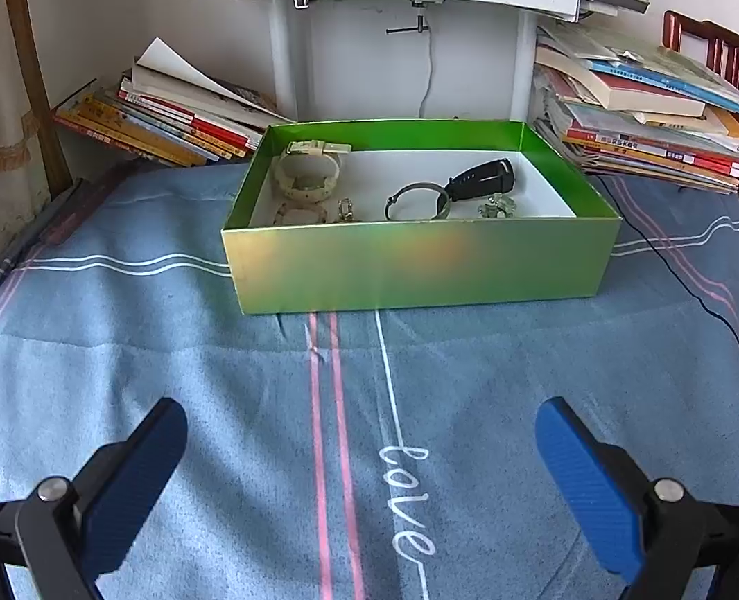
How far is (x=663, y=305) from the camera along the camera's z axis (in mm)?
297

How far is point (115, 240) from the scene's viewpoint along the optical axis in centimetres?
37.4

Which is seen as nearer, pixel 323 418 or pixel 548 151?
pixel 323 418

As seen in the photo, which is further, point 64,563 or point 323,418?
point 323,418

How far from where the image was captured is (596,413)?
9.07 inches

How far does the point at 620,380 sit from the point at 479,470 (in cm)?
12.1

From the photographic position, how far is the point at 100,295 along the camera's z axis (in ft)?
1.022

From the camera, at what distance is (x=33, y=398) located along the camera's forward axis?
0.761ft

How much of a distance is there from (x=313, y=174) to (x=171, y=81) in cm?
20.8

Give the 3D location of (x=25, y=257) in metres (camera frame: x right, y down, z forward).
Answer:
(-0.379, -0.042, 0.357)

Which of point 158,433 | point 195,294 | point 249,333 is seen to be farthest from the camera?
point 195,294

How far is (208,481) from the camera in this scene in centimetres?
20.3

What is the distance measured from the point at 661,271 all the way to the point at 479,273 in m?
0.204

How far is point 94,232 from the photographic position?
0.386m

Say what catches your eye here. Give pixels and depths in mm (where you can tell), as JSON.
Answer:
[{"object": "pale beaded bracelet", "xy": [299, 213]}, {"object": "cream watch", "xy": [306, 172], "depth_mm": 408}, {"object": "green open box", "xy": [415, 269], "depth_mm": 276}, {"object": "black watch", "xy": [481, 179], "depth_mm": 415}, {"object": "thin dark bangle", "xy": [415, 201]}]

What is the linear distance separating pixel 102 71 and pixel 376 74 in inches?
17.15

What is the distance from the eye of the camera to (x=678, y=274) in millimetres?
325

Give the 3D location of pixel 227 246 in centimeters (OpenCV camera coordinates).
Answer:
(-8.9, -3.3, 25.6)
